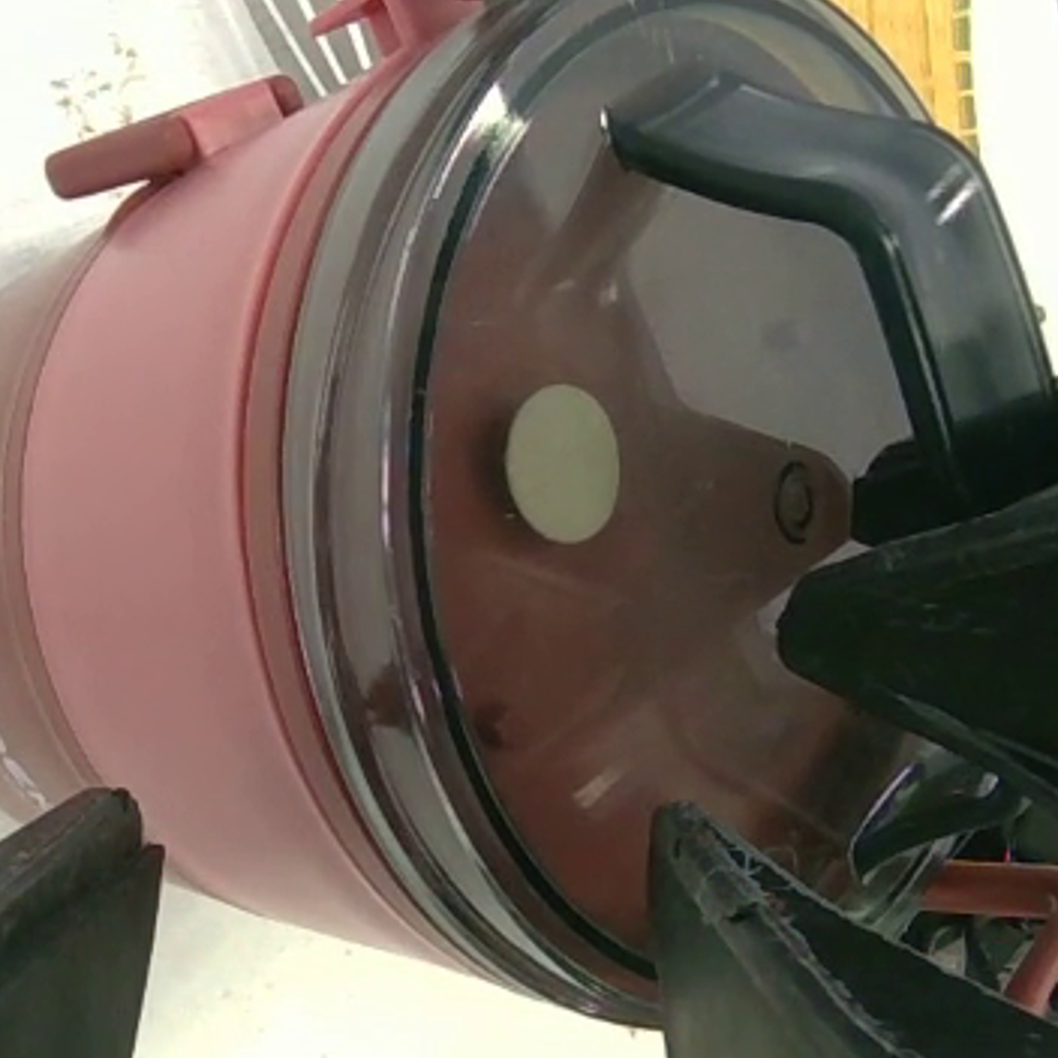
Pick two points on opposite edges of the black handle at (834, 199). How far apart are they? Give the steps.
True size ~ 5.7 cm
Edge pixels: (713, 72), (1053, 429)
Size in pixels = sqrt((1053 - 713)**2 + (429 - 72)**2) = 493 px
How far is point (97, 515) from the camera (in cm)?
17.1
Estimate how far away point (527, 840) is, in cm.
14.7
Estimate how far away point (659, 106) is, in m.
0.150
